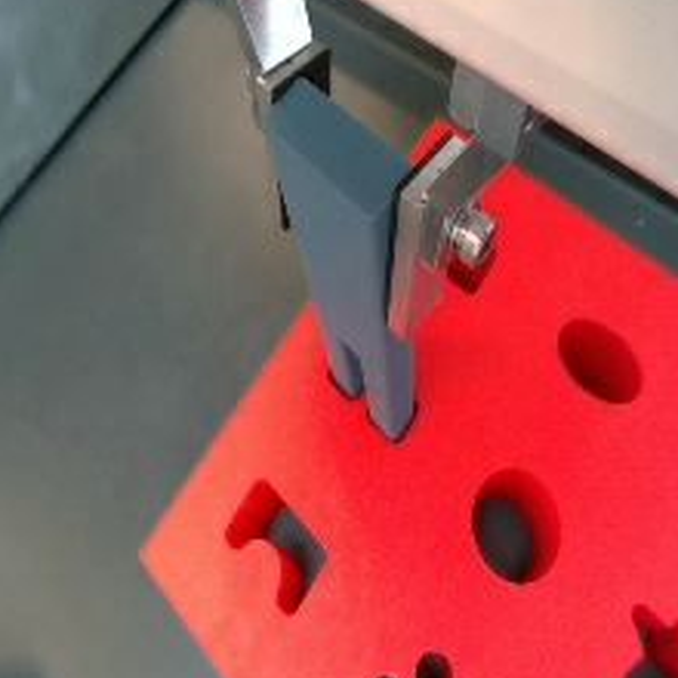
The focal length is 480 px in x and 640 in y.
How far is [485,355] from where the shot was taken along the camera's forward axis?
22.1 centimetres

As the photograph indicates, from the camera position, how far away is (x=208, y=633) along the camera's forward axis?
0.20 metres

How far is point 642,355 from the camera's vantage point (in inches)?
8.39

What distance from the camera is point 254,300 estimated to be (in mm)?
300

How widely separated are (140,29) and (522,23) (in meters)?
0.39

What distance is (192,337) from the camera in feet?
0.97

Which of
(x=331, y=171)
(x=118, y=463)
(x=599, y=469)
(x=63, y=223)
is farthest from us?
(x=63, y=223)

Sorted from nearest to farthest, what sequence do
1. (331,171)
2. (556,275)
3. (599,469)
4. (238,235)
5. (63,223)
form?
(331,171) < (599,469) < (556,275) < (238,235) < (63,223)

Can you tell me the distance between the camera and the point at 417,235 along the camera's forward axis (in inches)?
4.07

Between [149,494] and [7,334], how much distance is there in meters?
0.14

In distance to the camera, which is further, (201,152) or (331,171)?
(201,152)

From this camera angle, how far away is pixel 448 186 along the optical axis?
0.329ft

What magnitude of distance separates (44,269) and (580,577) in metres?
0.35

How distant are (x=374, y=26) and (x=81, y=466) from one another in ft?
1.00

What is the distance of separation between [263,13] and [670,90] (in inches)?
3.43

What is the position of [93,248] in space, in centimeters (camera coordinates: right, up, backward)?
(-16.9, 4.7, -32.6)

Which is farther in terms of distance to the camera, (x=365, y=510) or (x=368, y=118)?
(x=368, y=118)

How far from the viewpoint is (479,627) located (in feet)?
0.61

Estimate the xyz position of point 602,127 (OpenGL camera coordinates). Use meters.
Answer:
(0.039, 0.024, -0.072)

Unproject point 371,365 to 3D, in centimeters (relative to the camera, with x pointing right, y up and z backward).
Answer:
(1.1, -0.7, -16.2)

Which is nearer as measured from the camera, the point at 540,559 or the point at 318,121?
the point at 318,121

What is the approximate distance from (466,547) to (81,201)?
1.016 feet

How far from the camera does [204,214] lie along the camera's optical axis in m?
0.32
